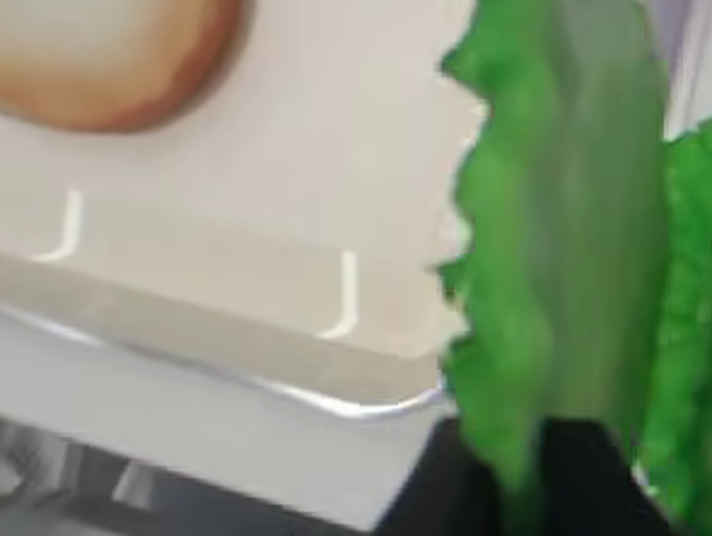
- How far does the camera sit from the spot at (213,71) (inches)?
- ~12.5 inches
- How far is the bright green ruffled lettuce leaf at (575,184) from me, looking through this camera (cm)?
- ~12.9 centimetres
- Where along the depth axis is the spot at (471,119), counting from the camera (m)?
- ~0.296 metres
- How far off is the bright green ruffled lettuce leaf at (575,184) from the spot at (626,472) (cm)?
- ~3.8 centimetres
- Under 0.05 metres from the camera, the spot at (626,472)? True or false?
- False
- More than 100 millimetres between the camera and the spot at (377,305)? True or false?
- True
